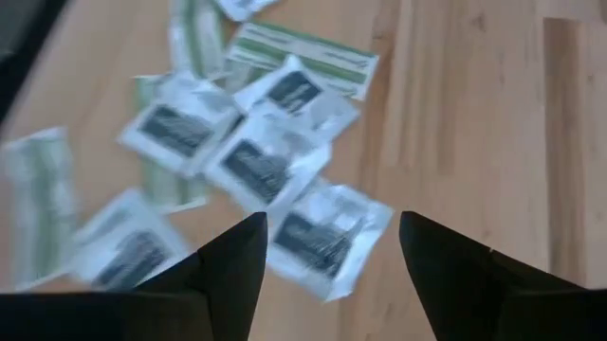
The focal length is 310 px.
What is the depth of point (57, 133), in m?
0.182
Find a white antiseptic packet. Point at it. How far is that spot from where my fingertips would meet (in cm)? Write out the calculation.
Where the fingertips would meet: pixel (338, 222), depth ≈ 10.9 cm
White antiseptic packet: pixel (287, 95), depth ≈ 17.9 cm
Forward = object depth − fingertip depth = 17.9 − 10.9 = 7.0 cm
Right of the fingertips ≈ -2.3 cm
Down from the fingertips ≈ -6.2 cm
Straight-line distance = √(forward² + right² + down²) = √(7.0² + (-2.3)² + (-6.2)²) = 9.6 cm
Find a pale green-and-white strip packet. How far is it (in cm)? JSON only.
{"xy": [175, 193], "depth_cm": 16.7}
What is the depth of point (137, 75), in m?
0.191
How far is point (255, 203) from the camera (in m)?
0.162
